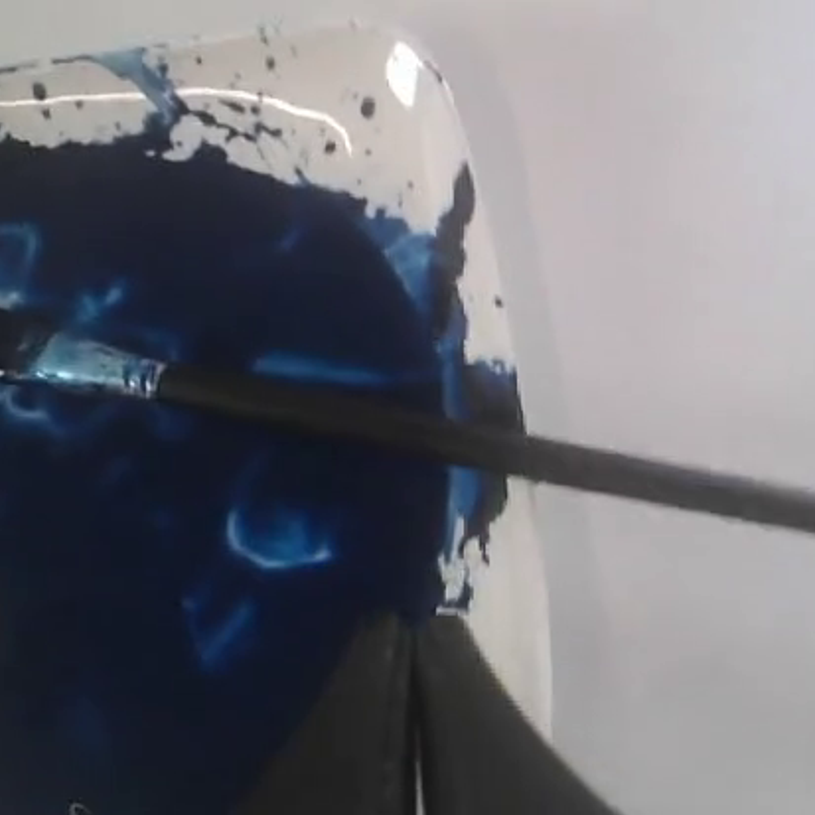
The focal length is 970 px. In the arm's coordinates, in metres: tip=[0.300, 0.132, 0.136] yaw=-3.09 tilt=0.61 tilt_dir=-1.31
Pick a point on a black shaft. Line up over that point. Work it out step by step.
Black shaft: at (318, 409)
Spot straight below the gripper: (459, 686)
Gap right in the image ≈ -0.038 m
Gap up in the image ≈ 0.072 m
Image right, in the arm's axes = (cos(yaw), sin(yaw)) = (cos(-3.09), sin(-3.09)) = (-0.999, -0.052)
Image up, in the arm's axes = (-sin(yaw), cos(yaw)) = (0.052, -0.999)
Move = gap right × image right + gap up × image up = -0.038 × (-0.999, -0.052) + 0.072 × (0.052, -0.999) = (0.042, -0.070) m
Goal = tip + move = (0.300, 0.132) + (0.042, -0.070) = (0.342, 0.062) m
Distance to move = √(0.042² + (-0.070)²) = 0.082 m
Lined up before moving (within 0.02 m)? 0.082 ≥ 0.02, so no
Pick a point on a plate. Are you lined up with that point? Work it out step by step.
Plate: at (54, 612)
Spot straight below the gripper: (459, 686)
Gap right in the image ≈ -0.107 m
Gap up in the image ≈ 0.018 m
Image right, in the arm's axes = (cos(yaw), sin(yaw)) = (cos(-3.09), sin(-3.09)) = (-0.999, -0.052)
Image up, in the arm's axes = (-sin(yaw), cos(yaw)) = (0.052, -0.999)
Move = gap right × image right + gap up × image up = -0.107 × (-0.999, -0.052) + 0.018 × (0.052, -0.999) = (0.108, -0.012) m
Goal = tip + move = (0.300, 0.132) + (0.108, -0.012) = (0.408, 0.120) m
Distance to move = √(0.108² + (-0.012)²) = 0.109 m
Lined up (within 0.02 m)? 0.109 ≥ 0.02, so no
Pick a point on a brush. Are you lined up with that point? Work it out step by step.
Brush: at (10, 346)
Spot straight below the gripper: (459, 686)
Gap right in the image ≈ -0.128 m
Gap up in the image ≈ 0.093 m
Image right, in the arm's axes = (cos(yaw), sin(yaw)) = (cos(-3.09), sin(-3.09)) = (-0.999, -0.052)
Image up, in the arm's axes = (-sin(yaw), cos(yaw)) = (0.052, -0.999)
Move = gap right × image right + gap up × image up = -0.128 × (-0.999, -0.052) + 0.093 × (0.052, -0.999) = (0.133, -0.086) m
Goal = tip + move = (0.300, 0.132) + (0.133, -0.086) = (0.433, 0.046) m
Distance to move = √(0.133² + (-0.086)²) = 0.158 m
Lined up (within 0.02 m)? 0.158 ≥ 0.02, so no
